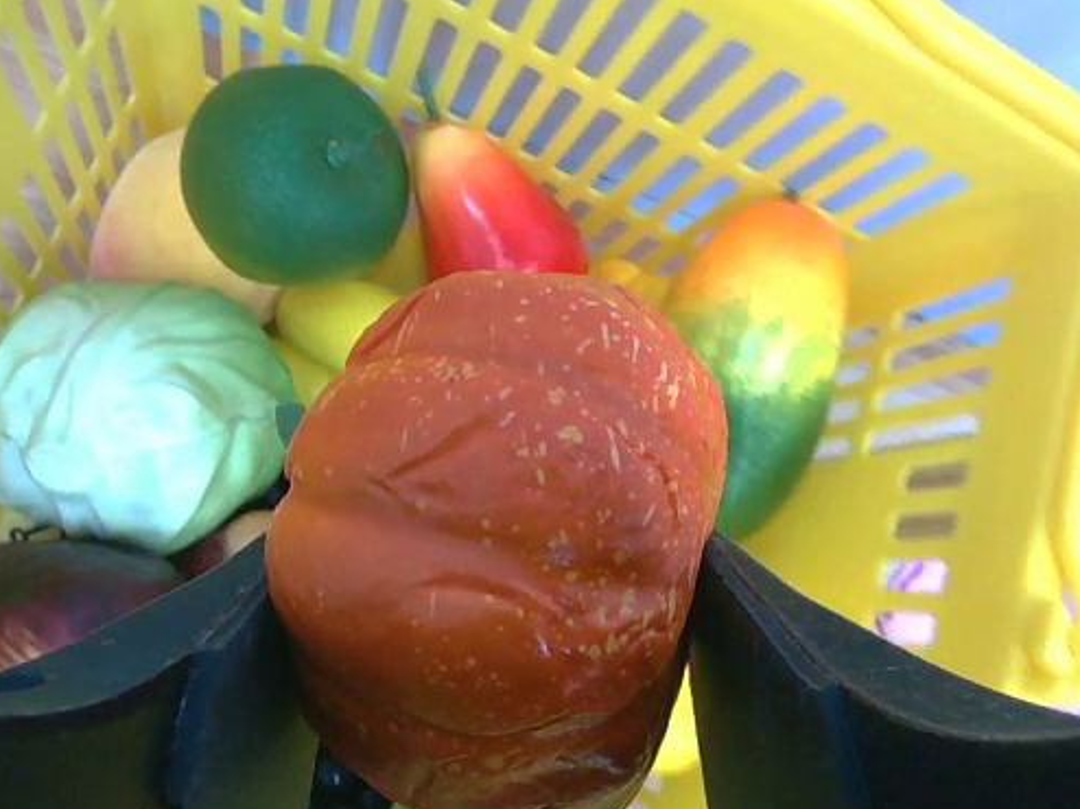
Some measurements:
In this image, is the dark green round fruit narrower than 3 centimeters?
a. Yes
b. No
b
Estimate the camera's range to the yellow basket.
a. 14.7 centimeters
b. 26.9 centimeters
b
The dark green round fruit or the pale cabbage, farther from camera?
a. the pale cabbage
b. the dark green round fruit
b
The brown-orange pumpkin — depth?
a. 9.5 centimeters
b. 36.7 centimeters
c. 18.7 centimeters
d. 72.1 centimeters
a
